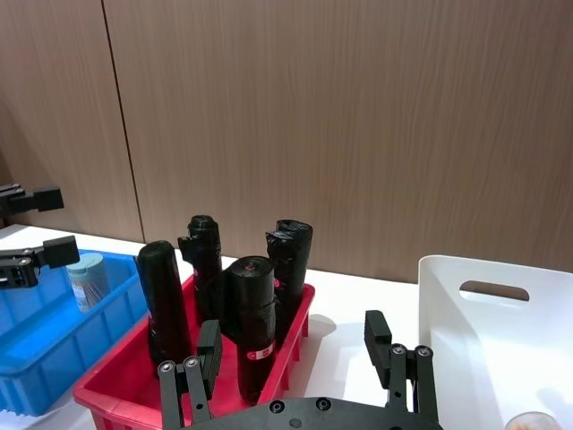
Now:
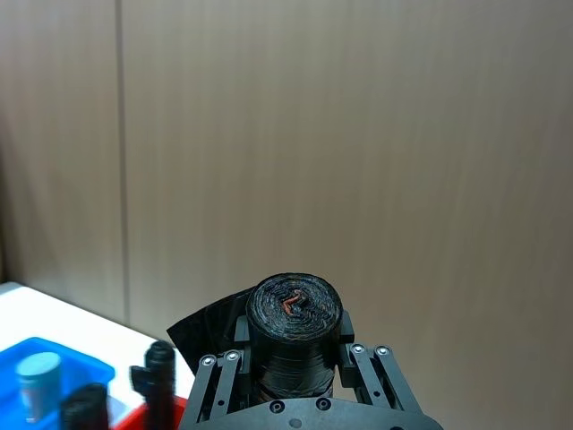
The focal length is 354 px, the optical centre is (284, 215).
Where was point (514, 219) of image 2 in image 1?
[496, 66]
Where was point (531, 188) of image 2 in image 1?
[510, 35]
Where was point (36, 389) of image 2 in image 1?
[88, 281]
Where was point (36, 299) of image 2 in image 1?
[46, 235]
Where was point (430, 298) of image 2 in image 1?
[427, 155]
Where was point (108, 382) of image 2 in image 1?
hidden
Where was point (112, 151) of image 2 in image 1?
[103, 68]
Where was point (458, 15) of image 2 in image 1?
out of view
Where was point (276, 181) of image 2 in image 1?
[277, 69]
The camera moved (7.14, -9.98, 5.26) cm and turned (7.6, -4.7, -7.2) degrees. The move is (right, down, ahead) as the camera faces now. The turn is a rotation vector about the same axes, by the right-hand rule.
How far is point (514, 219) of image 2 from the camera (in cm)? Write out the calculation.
Match in image 1: (496, 66)
Lens distortion: small
Corrected for the turn = (496, 66) rotated by (-7.6, 4.7, 7.2) degrees = (542, 141)
Parallax in y = 141 − 219 = -78 px
Pixels from centre = 141 − 215 = -74 px
Depth = (focal length × move down − pixels from centre × move ahead) ÷ parallax = (354 × (-9.98) − (-74) × 5.26) ÷ (-78) = (-3532.92 − (-389.24)) ÷ (-78) = -3143.68 ÷ (-78) = 40.3 cm
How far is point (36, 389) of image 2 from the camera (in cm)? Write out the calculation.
Match in image 1: (88, 281)
Lens distortion: small
Corrected for the turn = (88, 281) rotated by (-7.6, 4.7, 7.2) degrees = (110, 304)
Parallax in y = 304 − 389 = -85 px
Pixels from centre = 304 − 215 = 89 px
Depth = (focal length × move down − pixels from centre × move ahead) ÷ parallax = (354 × (-9.98) − 89 × 5.26) ÷ (-85) = (-3532.92 − 468.14) ÷ (-85) = -4001.06 ÷ (-85) = 47.1 cm
